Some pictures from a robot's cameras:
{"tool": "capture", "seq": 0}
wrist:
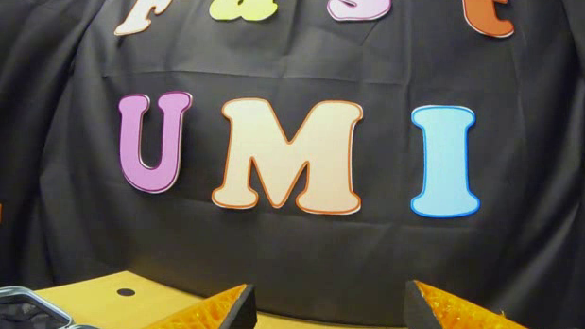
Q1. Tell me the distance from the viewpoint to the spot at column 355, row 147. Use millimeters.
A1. 751 mm.

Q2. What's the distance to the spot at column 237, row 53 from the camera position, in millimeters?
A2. 848 mm.

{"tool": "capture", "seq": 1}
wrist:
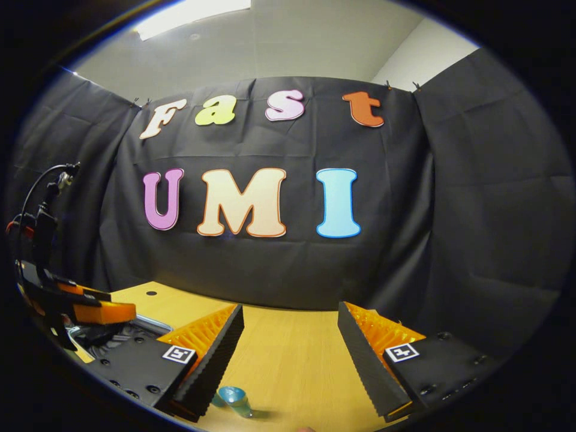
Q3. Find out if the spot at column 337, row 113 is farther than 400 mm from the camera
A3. Yes.

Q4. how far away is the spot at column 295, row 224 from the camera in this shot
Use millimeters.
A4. 780 mm.

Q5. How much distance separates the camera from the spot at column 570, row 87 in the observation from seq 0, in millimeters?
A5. 625 mm.

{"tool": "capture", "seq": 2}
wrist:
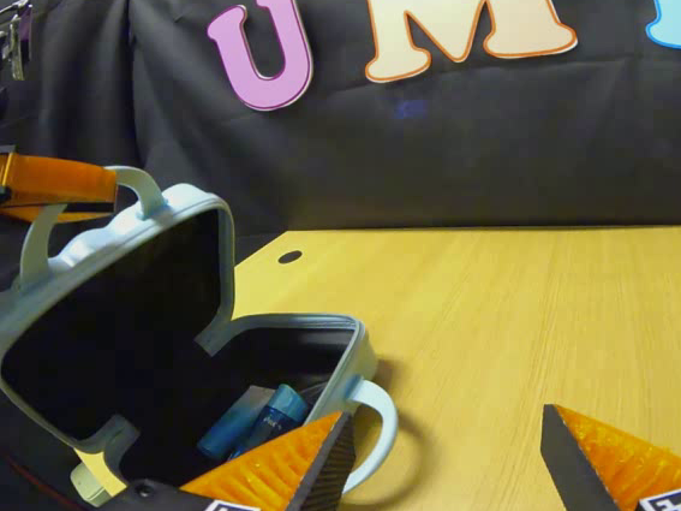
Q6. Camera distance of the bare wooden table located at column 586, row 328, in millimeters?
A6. 397 mm.

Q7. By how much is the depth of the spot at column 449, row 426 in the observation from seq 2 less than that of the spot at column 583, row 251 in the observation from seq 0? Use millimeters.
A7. 199 mm.

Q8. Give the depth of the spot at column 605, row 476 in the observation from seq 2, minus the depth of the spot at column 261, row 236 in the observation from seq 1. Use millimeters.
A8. -706 mm.

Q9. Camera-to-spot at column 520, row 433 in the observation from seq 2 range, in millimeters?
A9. 308 mm.

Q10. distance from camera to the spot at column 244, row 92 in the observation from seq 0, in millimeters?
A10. 815 mm.

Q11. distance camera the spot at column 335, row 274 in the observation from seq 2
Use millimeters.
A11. 725 mm.

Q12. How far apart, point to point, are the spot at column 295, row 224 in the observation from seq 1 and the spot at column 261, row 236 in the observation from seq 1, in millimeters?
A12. 150 mm.

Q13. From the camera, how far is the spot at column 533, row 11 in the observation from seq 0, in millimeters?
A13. 668 mm.

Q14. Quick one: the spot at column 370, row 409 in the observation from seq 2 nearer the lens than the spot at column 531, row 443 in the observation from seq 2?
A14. No.

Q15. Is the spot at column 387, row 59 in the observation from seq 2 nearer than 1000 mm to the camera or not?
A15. Yes.

